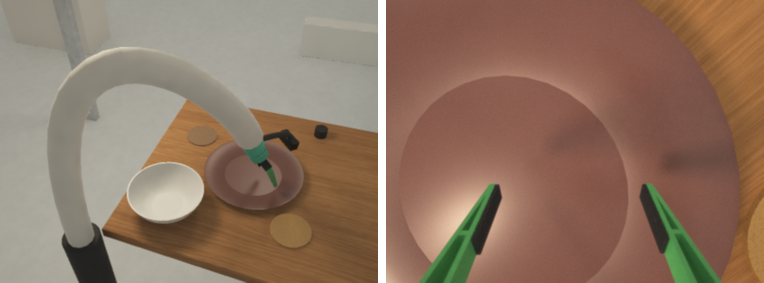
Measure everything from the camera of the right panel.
- the plate at pixel column 551, row 140 observed depth: 13.2 cm
- the spot at pixel column 719, row 144 depth from viewpoint: 11.2 cm
- the spot at pixel column 541, row 174 distance to camera: 13.5 cm
- the spot at pixel column 606, row 126 to the plate at pixel column 551, row 140 straight line: 3.5 cm
- the spot at pixel column 561, row 154 distance from viewpoint: 13.2 cm
- depth reading for the spot at pixel column 583, row 6: 11.0 cm
- the spot at pixel column 606, row 126 depth estimate: 12.7 cm
